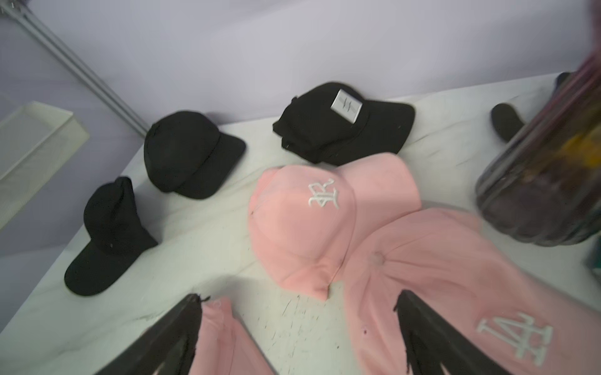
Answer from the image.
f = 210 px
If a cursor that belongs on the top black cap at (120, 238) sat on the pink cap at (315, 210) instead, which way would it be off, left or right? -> right
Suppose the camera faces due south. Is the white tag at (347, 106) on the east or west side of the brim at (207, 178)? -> west
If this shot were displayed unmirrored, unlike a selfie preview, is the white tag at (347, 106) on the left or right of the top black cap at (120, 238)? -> right
